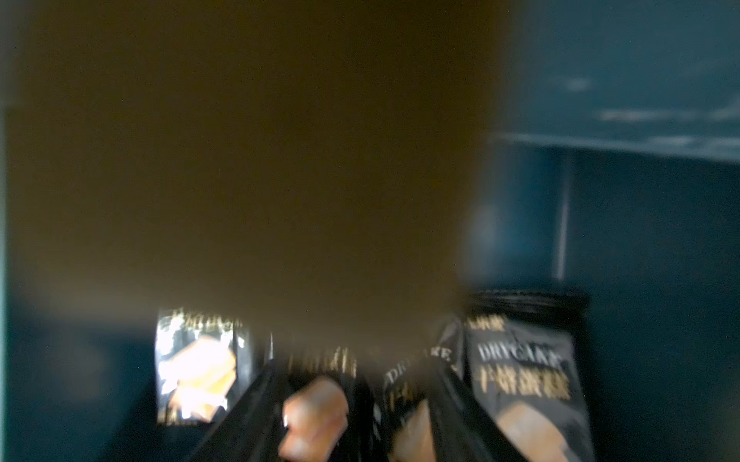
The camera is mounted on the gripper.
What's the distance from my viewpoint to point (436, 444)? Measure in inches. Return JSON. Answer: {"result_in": 3}
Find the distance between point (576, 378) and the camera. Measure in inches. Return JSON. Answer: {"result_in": 4}
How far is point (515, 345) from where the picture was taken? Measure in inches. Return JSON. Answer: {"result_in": 4}
